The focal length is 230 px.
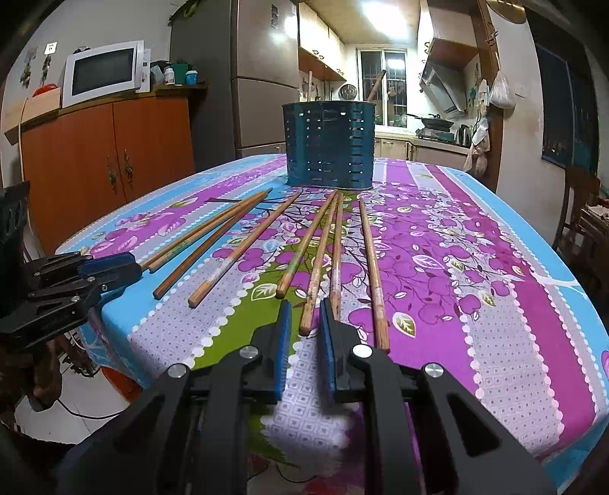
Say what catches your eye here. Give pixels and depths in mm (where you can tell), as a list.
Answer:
- orange cabinet [107, 152]
- holder [329, 145]: 325 mm

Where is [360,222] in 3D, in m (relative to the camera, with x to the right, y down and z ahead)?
(0.058, -0.032, 0.244)

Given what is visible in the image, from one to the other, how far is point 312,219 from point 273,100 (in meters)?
1.110

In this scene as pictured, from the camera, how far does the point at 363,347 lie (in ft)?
0.260

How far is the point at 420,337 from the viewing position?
0.111 m

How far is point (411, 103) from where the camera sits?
2704 millimetres

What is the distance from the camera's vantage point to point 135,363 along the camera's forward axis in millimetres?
96

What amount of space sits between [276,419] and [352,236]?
0.557 ft

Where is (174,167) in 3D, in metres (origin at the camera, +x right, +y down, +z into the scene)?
(-0.608, -0.394, 0.913)

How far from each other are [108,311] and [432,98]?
11.954ft

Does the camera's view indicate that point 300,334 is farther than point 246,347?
Yes

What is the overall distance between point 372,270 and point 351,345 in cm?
8.4

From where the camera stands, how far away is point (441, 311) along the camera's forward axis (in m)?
0.125

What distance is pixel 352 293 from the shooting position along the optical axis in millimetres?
147

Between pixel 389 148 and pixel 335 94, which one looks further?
pixel 335 94

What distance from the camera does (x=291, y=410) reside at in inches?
3.21

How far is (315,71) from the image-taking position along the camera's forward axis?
2298 millimetres

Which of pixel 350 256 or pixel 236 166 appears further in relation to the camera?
pixel 236 166
